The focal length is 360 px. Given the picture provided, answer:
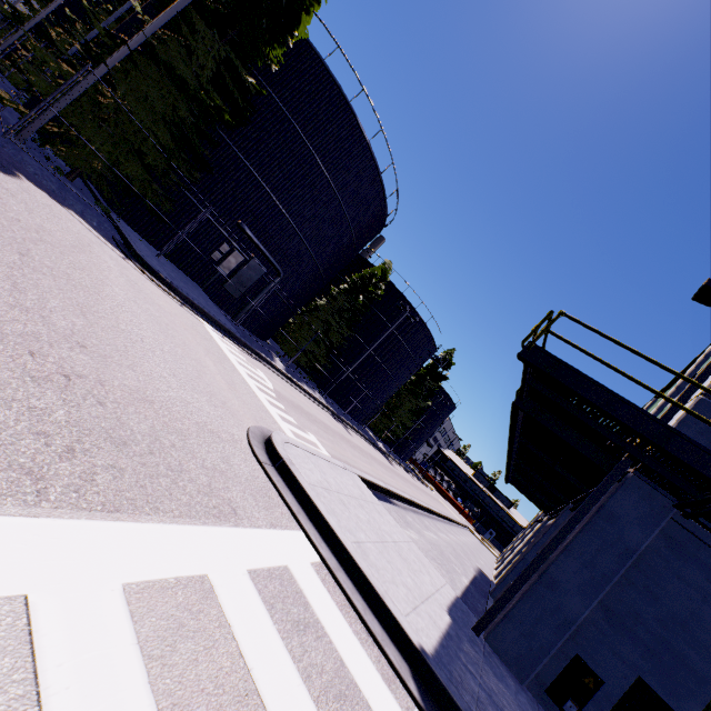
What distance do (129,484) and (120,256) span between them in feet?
31.6

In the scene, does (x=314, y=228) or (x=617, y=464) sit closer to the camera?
(x=617, y=464)

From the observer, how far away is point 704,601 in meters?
6.94

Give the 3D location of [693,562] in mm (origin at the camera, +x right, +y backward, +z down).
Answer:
(6873, -7223, 4209)

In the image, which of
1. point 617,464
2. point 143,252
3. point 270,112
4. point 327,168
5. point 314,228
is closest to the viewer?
point 617,464

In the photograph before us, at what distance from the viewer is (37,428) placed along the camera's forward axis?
2.85 meters

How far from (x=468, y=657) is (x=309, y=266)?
65.4 ft

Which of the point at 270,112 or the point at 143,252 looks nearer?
the point at 143,252

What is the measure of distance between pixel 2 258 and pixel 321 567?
587 centimetres

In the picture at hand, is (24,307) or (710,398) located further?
(710,398)

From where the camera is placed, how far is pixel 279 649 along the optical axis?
305cm

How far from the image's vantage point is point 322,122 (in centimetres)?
1806

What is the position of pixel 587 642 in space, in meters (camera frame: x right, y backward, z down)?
(4.72, -7.24, 5.85)

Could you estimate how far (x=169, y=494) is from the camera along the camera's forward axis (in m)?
3.51

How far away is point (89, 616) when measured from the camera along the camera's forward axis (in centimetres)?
206

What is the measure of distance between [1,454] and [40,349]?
5.69ft

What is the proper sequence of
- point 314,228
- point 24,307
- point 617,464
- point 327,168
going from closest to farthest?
point 24,307 < point 617,464 < point 327,168 < point 314,228

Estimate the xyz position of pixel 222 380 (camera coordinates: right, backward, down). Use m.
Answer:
(-3.18, -8.52, 0.60)

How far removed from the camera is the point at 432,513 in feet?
82.5

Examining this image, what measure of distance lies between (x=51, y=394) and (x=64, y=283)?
323cm

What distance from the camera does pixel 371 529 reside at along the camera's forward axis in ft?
24.4

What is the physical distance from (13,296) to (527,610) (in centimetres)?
1040

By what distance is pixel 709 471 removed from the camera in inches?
216
